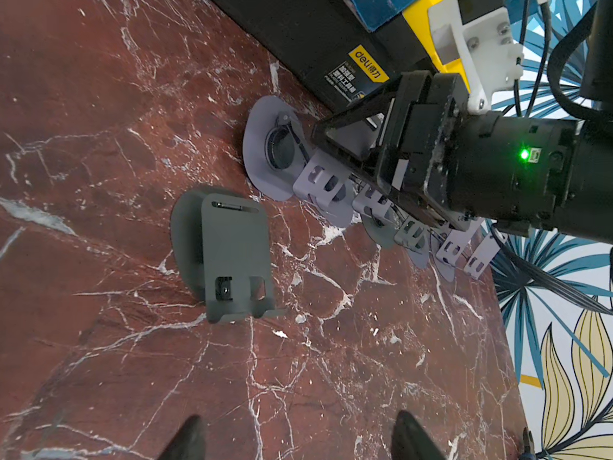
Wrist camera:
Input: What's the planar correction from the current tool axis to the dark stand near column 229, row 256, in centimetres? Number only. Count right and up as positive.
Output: [-4.7, -4.6]
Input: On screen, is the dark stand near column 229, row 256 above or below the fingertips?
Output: above
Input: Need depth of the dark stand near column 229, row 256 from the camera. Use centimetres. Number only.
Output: 25.1
